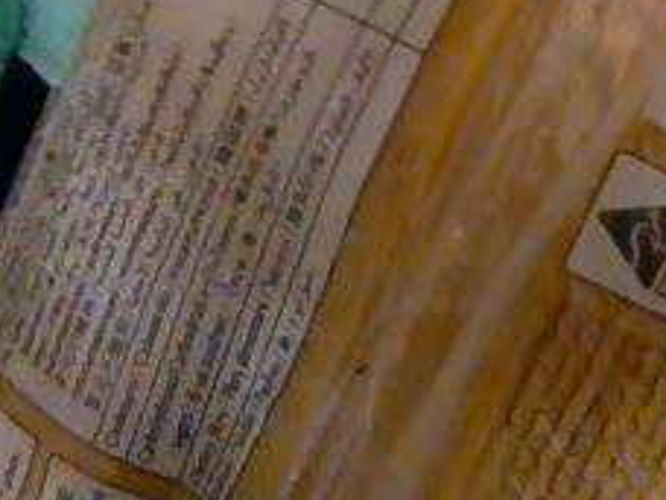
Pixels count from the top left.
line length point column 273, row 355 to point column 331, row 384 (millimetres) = 6
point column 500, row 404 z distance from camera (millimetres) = 80
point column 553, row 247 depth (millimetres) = 78
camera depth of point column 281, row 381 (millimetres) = 86
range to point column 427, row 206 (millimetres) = 80
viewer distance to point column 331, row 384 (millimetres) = 84
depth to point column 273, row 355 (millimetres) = 86
